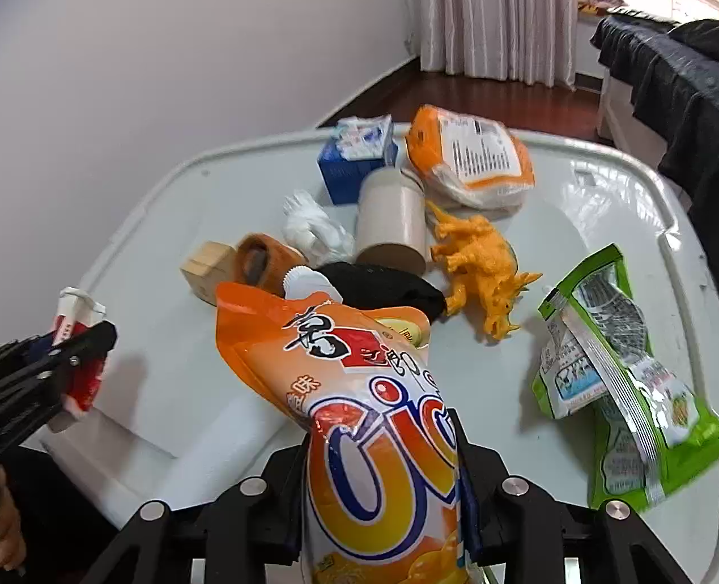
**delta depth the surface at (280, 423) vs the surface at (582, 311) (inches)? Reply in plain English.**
The range offset of the surface at (280, 423) beyond the surface at (582, 311) is 1.3 inches.

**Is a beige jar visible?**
yes

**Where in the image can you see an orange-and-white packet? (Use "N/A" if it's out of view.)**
(468, 160)

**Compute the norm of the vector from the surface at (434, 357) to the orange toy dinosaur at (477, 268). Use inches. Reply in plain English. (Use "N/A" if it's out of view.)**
The orange toy dinosaur at (477, 268) lies at a distance from the surface at (434, 357) of about 2.2 inches.

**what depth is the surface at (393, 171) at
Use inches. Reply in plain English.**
The z-distance from the camera to the surface at (393, 171) is 9.6 inches.

